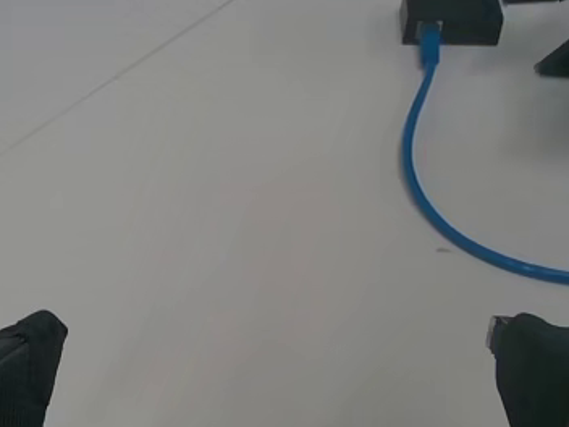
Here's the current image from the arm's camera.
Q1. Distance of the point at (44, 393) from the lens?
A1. 8.9 cm

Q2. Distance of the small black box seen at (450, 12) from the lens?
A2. 35.9 cm

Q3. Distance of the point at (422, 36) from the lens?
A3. 35.5 cm

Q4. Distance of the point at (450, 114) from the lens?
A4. 32.5 cm

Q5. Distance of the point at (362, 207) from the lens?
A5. 27.8 cm

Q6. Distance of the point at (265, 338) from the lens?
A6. 22.4 cm

